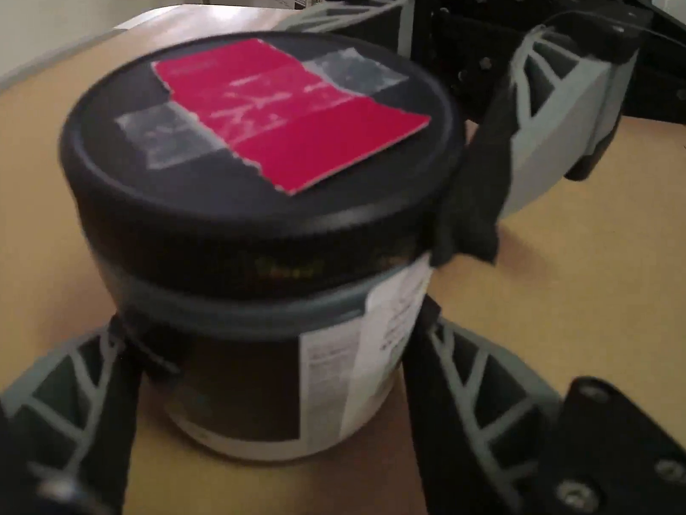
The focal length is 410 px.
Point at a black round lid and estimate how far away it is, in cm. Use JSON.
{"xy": [204, 225], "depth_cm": 5.6}
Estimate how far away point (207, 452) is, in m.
0.10
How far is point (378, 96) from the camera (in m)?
0.08
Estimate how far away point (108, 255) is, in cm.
6.6
